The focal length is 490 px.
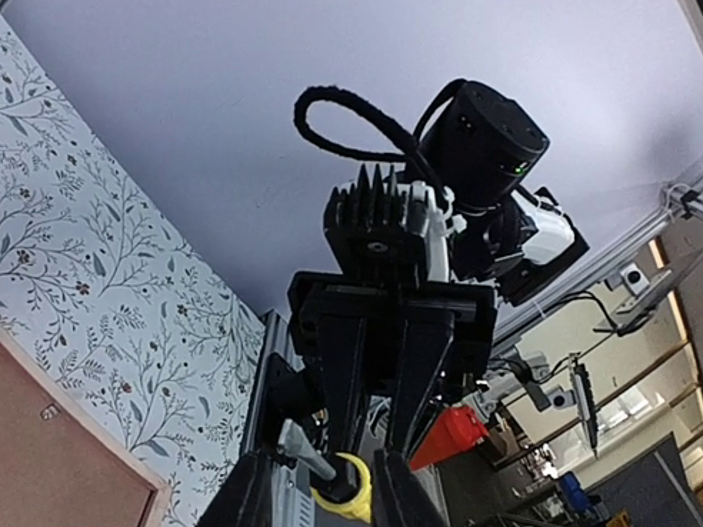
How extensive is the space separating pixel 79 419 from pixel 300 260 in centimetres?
48.8

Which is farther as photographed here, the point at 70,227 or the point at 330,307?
the point at 70,227

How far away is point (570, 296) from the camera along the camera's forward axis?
826mm

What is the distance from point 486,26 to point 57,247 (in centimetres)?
65.0

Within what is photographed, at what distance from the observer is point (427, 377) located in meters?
0.20

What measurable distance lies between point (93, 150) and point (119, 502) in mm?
493

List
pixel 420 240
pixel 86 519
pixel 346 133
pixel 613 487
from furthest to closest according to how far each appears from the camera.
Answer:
pixel 613 487, pixel 346 133, pixel 86 519, pixel 420 240

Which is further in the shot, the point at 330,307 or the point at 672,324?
the point at 672,324

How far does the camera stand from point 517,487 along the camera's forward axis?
4.06m

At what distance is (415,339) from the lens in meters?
0.21

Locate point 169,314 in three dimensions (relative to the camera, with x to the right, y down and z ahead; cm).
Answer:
(-22.4, 6.6, 57.2)

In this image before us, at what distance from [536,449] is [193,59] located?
4.57 metres

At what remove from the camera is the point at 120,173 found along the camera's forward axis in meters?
0.65

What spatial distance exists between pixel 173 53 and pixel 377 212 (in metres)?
0.62

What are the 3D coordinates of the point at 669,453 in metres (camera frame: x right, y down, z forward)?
(2.381, 1.453, 2.943)

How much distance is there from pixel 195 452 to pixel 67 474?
0.569 feet

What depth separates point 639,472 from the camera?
2958 mm

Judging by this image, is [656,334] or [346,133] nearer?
[346,133]

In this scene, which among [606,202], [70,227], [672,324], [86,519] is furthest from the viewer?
[672,324]

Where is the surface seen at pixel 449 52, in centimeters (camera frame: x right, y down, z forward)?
(14.9, -31.1, 66.5)

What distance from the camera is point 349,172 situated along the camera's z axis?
0.73m

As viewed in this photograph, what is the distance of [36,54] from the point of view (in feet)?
2.02

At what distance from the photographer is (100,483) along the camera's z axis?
0.33 meters
